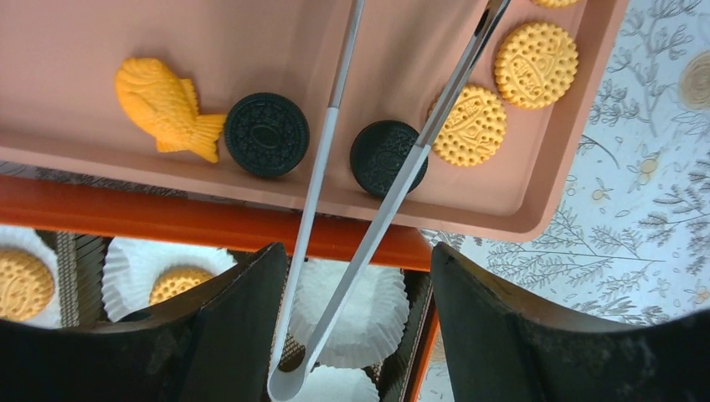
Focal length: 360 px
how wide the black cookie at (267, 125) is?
46 mm

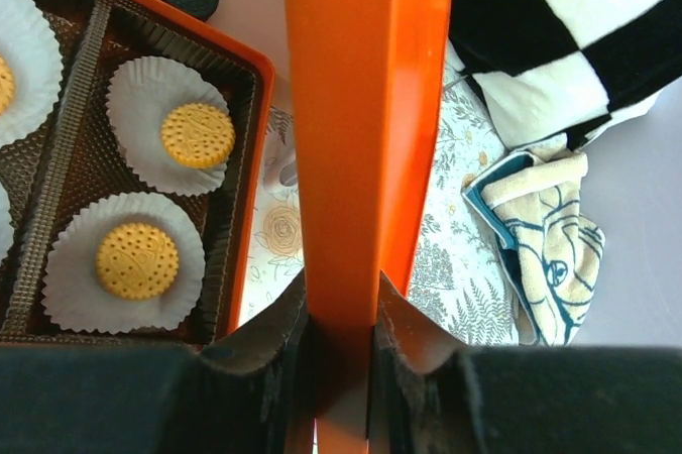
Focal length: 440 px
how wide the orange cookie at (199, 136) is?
46 mm

